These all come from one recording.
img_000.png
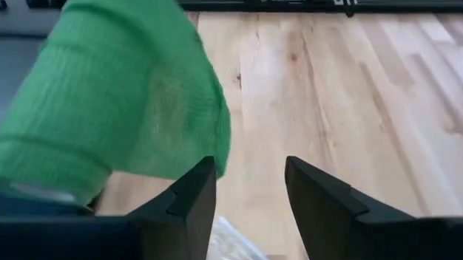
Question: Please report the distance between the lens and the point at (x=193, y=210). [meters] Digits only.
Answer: 0.062

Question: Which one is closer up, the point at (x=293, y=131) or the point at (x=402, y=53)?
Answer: point at (x=293, y=131)

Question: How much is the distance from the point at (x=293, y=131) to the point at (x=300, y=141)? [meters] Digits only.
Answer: 0.019

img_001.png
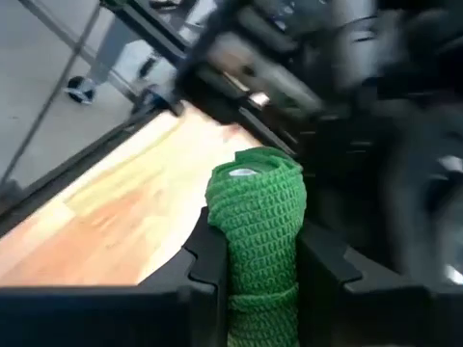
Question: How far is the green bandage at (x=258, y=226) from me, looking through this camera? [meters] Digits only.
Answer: 0.082

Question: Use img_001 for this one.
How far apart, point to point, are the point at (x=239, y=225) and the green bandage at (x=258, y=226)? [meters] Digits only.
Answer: 0.005

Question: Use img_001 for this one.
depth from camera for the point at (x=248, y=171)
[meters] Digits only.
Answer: 0.090

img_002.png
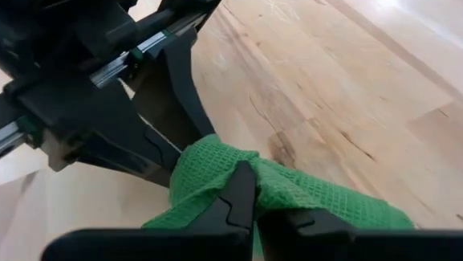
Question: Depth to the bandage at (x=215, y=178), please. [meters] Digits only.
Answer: 0.102

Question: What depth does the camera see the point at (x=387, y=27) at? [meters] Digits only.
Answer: 0.209

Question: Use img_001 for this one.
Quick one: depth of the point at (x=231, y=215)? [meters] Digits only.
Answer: 0.083

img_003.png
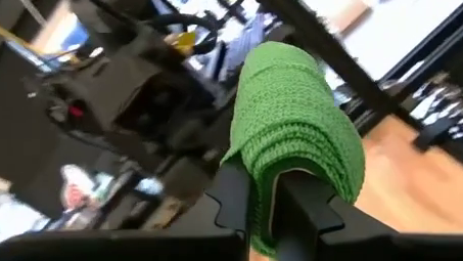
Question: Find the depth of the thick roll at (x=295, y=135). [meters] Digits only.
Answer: 0.092

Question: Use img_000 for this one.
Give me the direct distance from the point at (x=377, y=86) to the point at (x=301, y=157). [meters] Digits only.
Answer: 0.207

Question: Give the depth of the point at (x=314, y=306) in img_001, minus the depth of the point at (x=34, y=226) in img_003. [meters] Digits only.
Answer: -3.552

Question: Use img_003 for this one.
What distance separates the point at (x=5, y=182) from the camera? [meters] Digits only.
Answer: 3.417

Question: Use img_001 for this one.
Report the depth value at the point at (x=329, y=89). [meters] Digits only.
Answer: 0.127

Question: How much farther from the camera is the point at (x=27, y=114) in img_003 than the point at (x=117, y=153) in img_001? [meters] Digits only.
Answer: 2.816

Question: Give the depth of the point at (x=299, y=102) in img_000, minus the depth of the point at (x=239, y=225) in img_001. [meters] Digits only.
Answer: 0.309

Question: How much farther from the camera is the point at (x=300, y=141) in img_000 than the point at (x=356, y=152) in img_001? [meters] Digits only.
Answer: 0.226

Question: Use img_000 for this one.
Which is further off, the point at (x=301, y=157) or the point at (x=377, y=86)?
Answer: point at (x=377, y=86)

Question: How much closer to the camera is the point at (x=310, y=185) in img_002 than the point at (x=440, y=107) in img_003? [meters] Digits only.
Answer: 0.463

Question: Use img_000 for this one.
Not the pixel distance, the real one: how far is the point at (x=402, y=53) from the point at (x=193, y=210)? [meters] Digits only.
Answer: 0.553

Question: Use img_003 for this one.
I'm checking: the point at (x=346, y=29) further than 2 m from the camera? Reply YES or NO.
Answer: YES

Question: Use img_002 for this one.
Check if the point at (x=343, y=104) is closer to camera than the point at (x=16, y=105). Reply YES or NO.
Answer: NO

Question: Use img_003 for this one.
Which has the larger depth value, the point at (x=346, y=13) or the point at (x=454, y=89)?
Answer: point at (x=346, y=13)

